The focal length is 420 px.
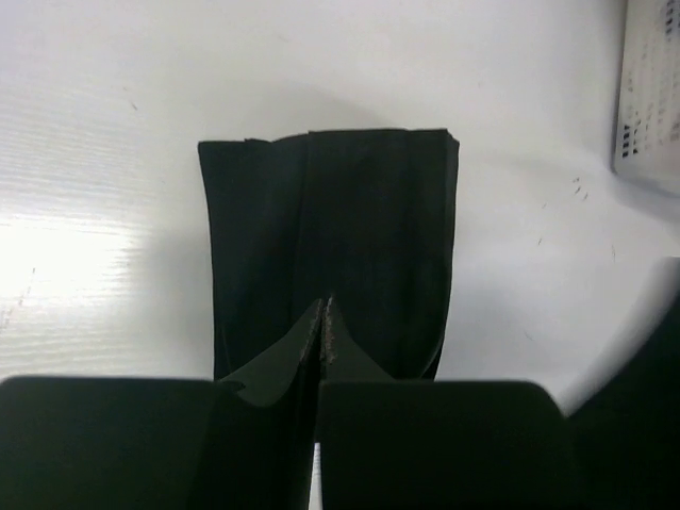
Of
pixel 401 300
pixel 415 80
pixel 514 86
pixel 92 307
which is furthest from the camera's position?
pixel 514 86

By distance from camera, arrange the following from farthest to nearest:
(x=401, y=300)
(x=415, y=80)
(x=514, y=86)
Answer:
(x=514, y=86) → (x=415, y=80) → (x=401, y=300)

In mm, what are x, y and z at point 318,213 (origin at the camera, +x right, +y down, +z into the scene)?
(-16, -30, 308)

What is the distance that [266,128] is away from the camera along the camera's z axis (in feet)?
1.012

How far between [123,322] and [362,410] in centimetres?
27.5

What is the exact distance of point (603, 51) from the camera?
0.473 metres

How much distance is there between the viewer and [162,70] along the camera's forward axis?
0.280 metres

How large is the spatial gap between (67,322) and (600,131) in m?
0.539

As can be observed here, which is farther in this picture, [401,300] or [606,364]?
[606,364]

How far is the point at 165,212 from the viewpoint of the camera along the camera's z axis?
27.8cm

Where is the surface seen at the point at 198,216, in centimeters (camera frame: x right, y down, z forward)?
(-9.7, -2.6, 28.7)

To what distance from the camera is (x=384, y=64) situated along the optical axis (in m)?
0.352

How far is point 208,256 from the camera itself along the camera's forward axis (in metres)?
0.289

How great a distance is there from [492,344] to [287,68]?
30.1 cm

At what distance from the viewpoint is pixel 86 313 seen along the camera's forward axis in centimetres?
25.8

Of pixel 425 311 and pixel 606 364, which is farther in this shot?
pixel 606 364

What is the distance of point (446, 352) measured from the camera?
372mm

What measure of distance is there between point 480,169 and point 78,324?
347 millimetres

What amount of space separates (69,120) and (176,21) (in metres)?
0.098

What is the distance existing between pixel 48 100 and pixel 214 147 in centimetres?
10.0

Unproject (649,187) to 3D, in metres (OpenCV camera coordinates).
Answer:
(0.371, -0.080, 0.497)

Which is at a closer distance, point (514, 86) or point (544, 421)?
point (544, 421)

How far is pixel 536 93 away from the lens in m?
0.427
